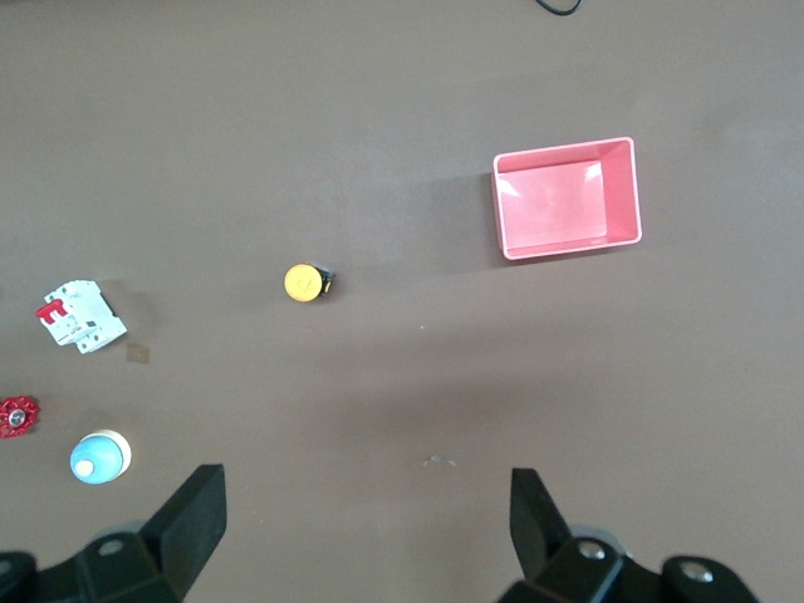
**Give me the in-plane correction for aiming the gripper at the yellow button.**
left 0.090 metres, up 0.045 metres

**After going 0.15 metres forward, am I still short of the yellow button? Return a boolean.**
true

